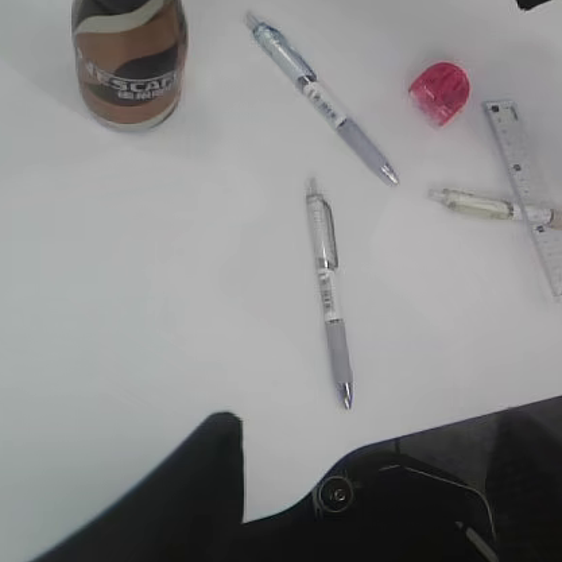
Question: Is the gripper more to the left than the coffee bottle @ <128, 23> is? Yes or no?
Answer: no

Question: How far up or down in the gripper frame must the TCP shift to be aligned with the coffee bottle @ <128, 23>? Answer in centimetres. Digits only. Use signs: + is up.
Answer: 7.4

